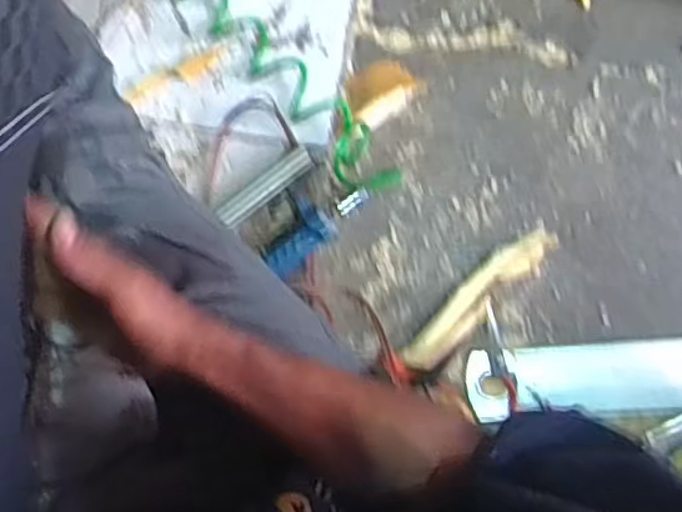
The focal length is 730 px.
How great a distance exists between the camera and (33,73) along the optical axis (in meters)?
0.286

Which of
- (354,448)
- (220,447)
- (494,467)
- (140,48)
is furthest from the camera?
(140,48)

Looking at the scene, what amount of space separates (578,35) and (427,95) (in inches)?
7.39

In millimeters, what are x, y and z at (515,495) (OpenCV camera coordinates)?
(87, 120, 391)

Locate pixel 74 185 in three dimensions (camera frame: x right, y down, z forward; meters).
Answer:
(-0.217, -0.057, 0.576)

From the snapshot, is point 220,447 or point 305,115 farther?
point 305,115

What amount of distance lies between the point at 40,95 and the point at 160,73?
55.9 centimetres

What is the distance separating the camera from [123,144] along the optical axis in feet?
1.996

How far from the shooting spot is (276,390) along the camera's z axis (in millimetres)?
479

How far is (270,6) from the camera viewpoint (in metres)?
0.840

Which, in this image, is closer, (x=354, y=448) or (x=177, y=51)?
(x=354, y=448)

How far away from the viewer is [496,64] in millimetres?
859

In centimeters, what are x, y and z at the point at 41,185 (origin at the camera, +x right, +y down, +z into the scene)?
(-24.0, -5.6, 56.6)

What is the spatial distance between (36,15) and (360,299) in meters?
0.610

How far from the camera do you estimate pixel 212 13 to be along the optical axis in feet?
2.730

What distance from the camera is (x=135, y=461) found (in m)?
0.611

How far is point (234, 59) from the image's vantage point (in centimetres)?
83.8

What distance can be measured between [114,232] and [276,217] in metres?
0.297

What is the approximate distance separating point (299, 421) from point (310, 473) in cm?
4.0

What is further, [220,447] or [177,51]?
[177,51]

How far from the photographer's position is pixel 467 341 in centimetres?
85.3

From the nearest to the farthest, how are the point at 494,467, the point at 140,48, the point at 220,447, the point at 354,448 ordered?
the point at 494,467
the point at 354,448
the point at 220,447
the point at 140,48

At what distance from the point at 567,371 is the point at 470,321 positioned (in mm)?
116
